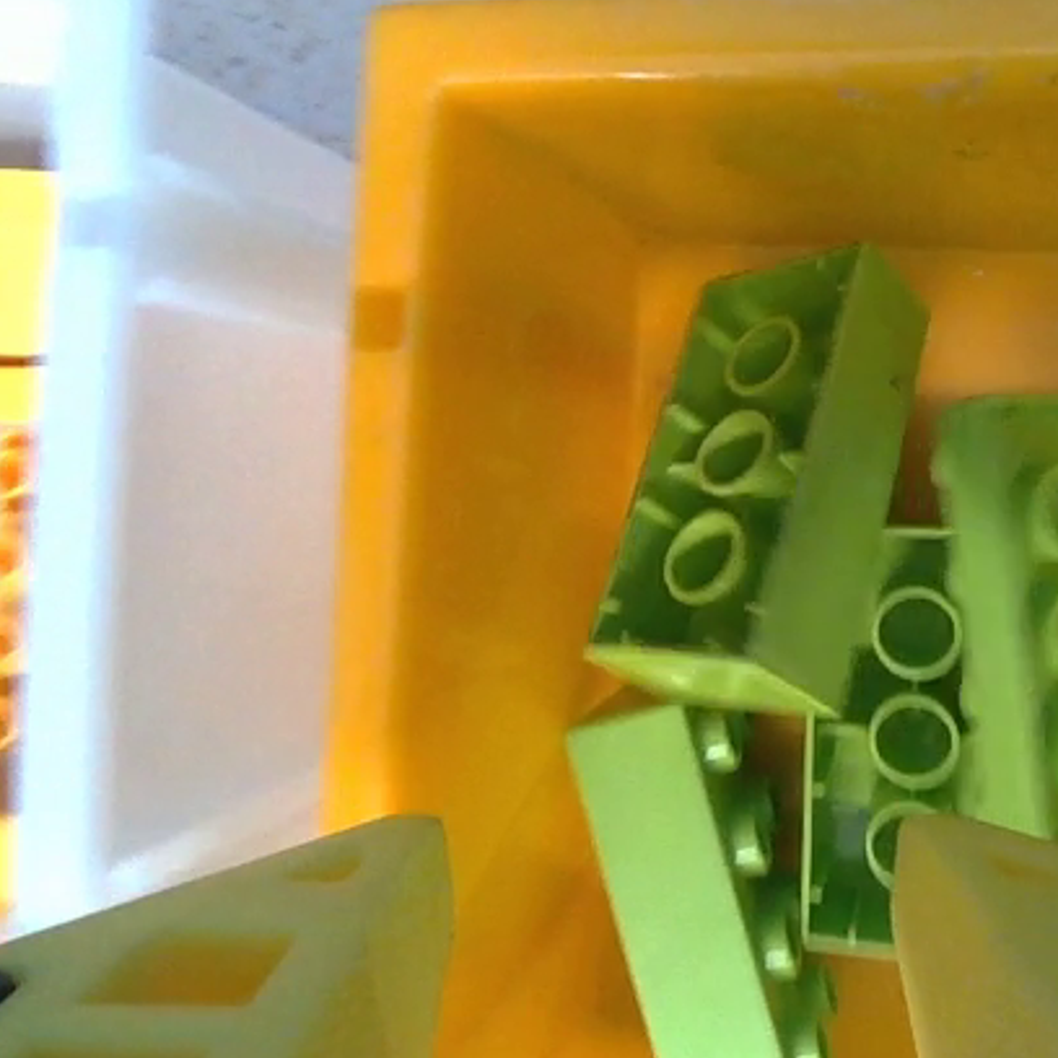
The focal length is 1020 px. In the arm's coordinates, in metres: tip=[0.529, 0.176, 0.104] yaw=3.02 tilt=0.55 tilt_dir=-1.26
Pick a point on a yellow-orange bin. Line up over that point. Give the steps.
Yellow-orange bin: at (470, 115)
Spot straight below the gripper: (773, 724)
Error right in the image: about -0.024 m
Error up in the image: about 0.077 m
Image right, in the arm's axes = (cos(yaw), sin(yaw)) = (cos(3.02), sin(3.02)) = (-0.993, 0.121)
Image up, in the arm's axes = (-sin(yaw), cos(yaw)) = (-0.121, -0.993)
Move = error right * image right + error up * image up = -0.024 * (-0.993, 0.121) + 0.077 * (-0.121, -0.993) = (0.015, -0.079) m
New position = tip + move = (0.529, 0.176) + (0.015, -0.079) = (0.544, 0.097) m
Length of the move = sqrt(0.015^2 + (-0.079)^2) = 0.080 m
Lined up before the move (within 0.02 m)? 0.080 >= 0.02, so no
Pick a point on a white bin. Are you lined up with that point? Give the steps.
White bin: at (211, 374)
Spot straight below the gripper: (773, 724)
Error right in the image: about -0.069 m
Error up in the image: about 0.052 m
Image right, in the arm's axes = (cos(yaw), sin(yaw)) = (cos(3.02), sin(3.02)) = (-0.993, 0.121)
Image up, in the arm's axes = (-sin(yaw), cos(yaw)) = (-0.121, -0.993)
Move = error right * image right + error up * image up = -0.069 * (-0.993, 0.121) + 0.052 * (-0.121, -0.993) = (0.062, -0.060) m
New position = tip + move = (0.529, 0.176) + (0.062, -0.060) = (0.591, 0.116) m
Length of the move = sqrt(0.062^2 + (-0.060)^2) = 0.086 m
Lined up (within 0.02 m)? 0.086 >= 0.02, so no
